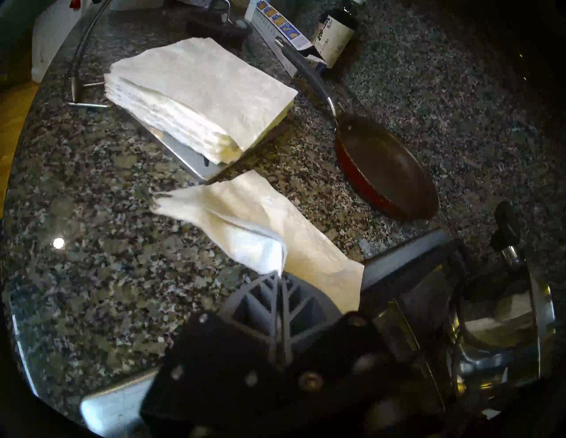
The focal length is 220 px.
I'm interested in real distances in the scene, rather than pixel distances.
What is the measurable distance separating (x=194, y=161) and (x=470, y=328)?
32.6cm

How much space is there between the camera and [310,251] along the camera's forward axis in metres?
0.205

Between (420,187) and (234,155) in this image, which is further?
(420,187)

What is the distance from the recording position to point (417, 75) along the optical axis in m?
0.381

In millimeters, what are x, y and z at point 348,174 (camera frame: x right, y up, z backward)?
(95, 60, -293)

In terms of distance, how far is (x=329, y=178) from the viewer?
0.990 ft

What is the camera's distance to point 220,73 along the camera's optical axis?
245 millimetres

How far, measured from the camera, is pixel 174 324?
0.142 m

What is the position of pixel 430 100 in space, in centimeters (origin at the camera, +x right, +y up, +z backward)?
(29.9, 23.3, -37.4)

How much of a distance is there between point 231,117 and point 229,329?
19.1 centimetres

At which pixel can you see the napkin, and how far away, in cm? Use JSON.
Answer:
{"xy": [275, 220], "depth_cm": 20.5}

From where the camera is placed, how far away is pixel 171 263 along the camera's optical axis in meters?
0.162

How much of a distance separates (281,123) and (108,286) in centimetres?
29.4

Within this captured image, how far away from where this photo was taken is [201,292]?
161 mm

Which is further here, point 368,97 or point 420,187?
point 368,97

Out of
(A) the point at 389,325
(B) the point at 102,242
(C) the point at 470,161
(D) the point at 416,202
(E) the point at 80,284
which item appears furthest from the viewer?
(C) the point at 470,161

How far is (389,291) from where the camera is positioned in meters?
0.219

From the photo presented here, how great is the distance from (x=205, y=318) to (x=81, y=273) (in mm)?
127
